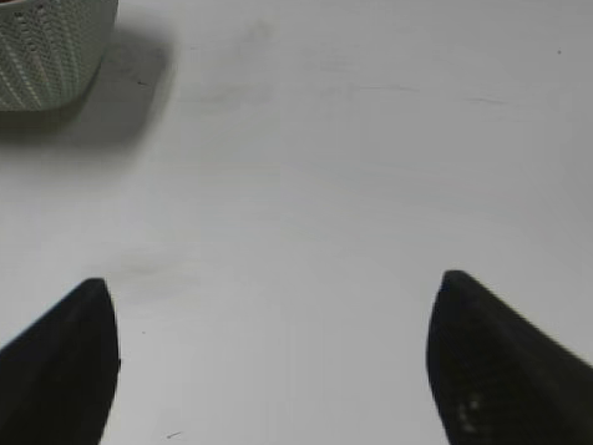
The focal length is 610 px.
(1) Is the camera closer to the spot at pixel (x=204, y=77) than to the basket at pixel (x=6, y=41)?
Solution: No
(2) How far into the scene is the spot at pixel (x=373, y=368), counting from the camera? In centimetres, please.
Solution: About 33.0 centimetres from the camera.
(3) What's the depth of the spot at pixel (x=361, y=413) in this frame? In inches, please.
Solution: About 12.5 inches.
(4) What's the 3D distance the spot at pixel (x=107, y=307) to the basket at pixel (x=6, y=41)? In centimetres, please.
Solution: roughly 25.9 centimetres
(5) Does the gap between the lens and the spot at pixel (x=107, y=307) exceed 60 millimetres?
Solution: Yes
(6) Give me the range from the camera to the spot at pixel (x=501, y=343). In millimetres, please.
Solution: 94 millimetres.
